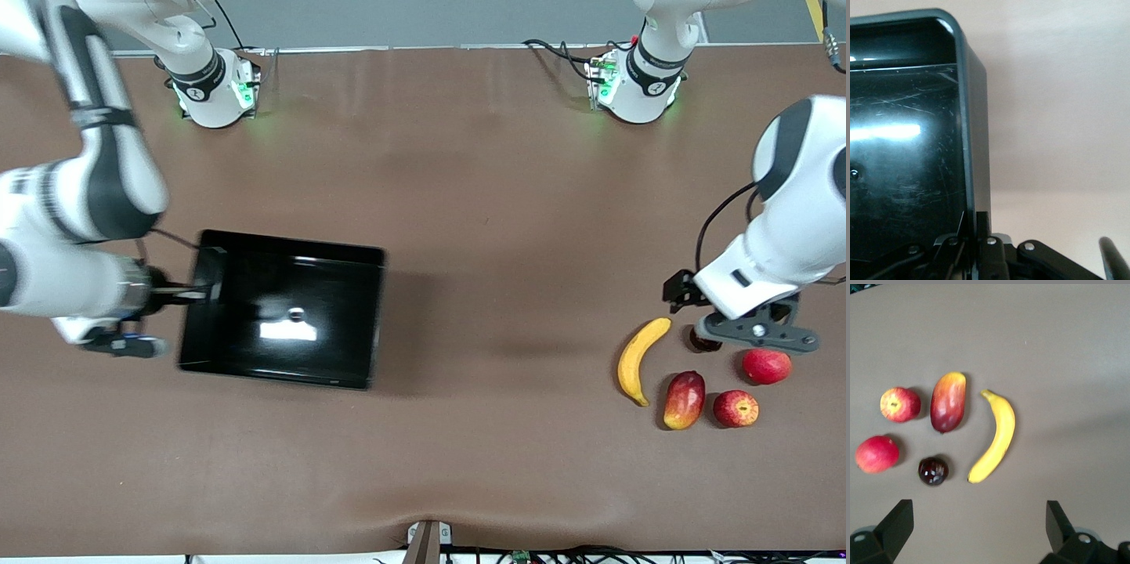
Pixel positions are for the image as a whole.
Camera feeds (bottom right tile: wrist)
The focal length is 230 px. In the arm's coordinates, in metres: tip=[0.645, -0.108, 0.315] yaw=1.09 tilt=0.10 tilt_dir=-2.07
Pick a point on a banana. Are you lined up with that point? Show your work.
Banana: pixel (996, 439)
Where the gripper would land: (1002, 446)
Gap right in the picture: about -0.011 m
Gap up in the picture: about 0.015 m
Picture right, in the arm's axes = (cos(yaw), sin(yaw)) = (cos(1.09), sin(1.09)) = (0.462, 0.887)
Picture up, in the arm's axes = (-sin(yaw), cos(yaw)) = (-0.887, 0.462)
Move = gap right * picture right + gap up * picture up = -0.011 * (0.462, 0.887) + 0.015 * (-0.887, 0.462) = (-0.018, -0.003) m
New position = tip + move = (0.645, -0.108) + (-0.018, -0.003) = (0.627, -0.111) m
Length of the move = sqrt((-0.018)^2 + (-0.003)^2) = 0.018 m
Lined up (within 0.02 m)? 0.018 < 0.02, so yes
